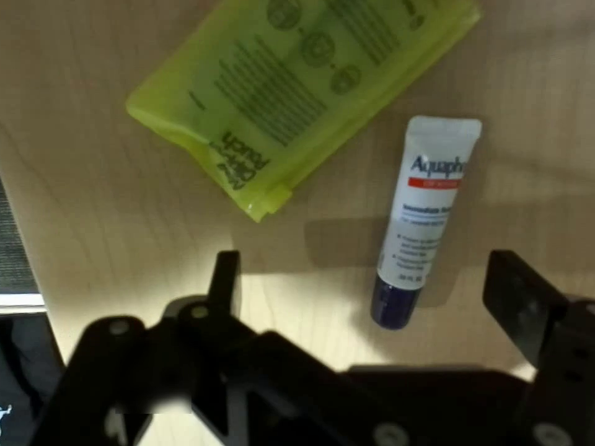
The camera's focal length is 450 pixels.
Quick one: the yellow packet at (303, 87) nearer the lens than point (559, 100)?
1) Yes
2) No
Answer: 1) Yes
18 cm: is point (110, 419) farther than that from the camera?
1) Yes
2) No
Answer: 2) No
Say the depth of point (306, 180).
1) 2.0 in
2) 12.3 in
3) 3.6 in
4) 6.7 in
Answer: 4) 6.7 in
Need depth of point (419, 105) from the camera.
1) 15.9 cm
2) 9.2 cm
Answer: 1) 15.9 cm
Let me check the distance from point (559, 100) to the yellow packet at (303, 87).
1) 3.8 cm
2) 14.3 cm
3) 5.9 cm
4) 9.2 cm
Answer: 4) 9.2 cm
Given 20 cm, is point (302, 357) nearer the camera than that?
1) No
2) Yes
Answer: 2) Yes
